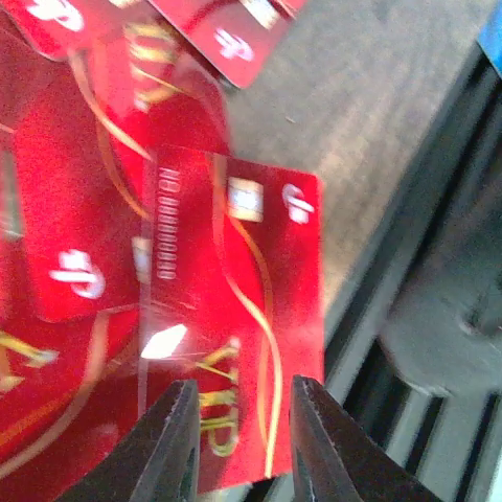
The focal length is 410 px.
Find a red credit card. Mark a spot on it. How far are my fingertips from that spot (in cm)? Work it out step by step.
Where the fingertips would meet: at (245, 403), depth ≈ 9.5 cm
Red credit card: at (82, 224), depth ≈ 9.1 cm
Forward = object depth − fingertip depth = 9.1 − 9.5 = -0.4 cm
Right of the fingertips ≈ -3.6 cm
Down from the fingertips ≈ -4.1 cm
Distance = √(forward² + right² + down²) = √((-0.4)² + (-3.6)² + (-4.1)²) = 5.5 cm
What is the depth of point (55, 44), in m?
0.09
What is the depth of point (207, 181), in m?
0.11
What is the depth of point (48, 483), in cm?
8.3
